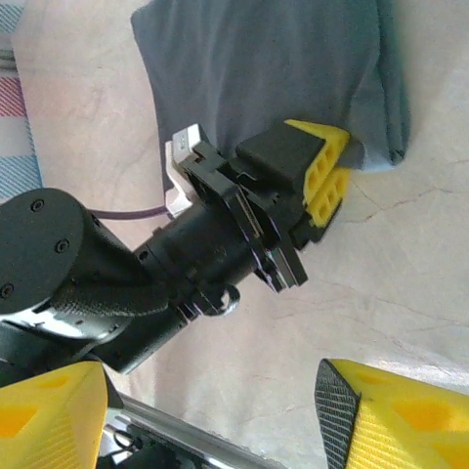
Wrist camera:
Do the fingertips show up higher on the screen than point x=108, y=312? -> No.
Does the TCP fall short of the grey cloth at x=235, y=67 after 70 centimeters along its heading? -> No.
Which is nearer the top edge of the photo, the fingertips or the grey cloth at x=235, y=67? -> The grey cloth at x=235, y=67.
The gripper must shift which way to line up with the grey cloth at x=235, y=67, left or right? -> Right.
